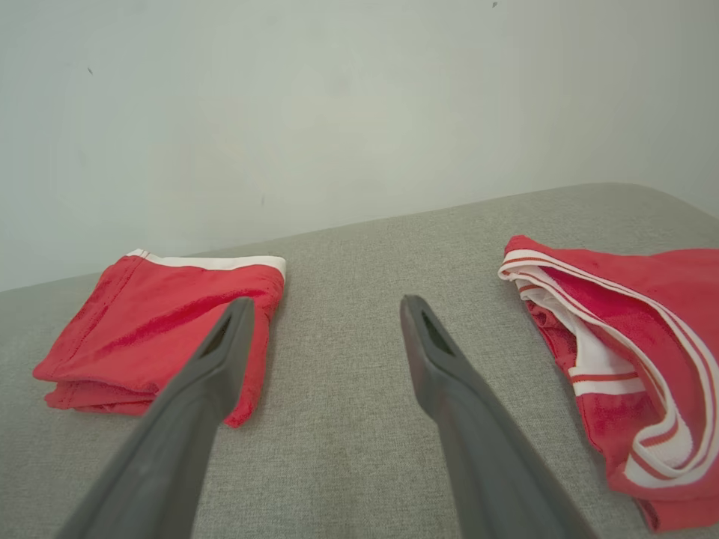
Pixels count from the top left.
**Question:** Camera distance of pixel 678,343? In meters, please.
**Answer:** 0.193

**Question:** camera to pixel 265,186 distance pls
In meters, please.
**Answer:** 0.624

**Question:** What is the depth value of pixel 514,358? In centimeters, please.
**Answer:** 23.1

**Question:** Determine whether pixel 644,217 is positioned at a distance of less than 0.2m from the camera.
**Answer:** Nope.

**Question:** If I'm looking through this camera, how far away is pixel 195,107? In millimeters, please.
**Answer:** 559

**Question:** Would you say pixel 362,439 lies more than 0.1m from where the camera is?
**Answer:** Yep.

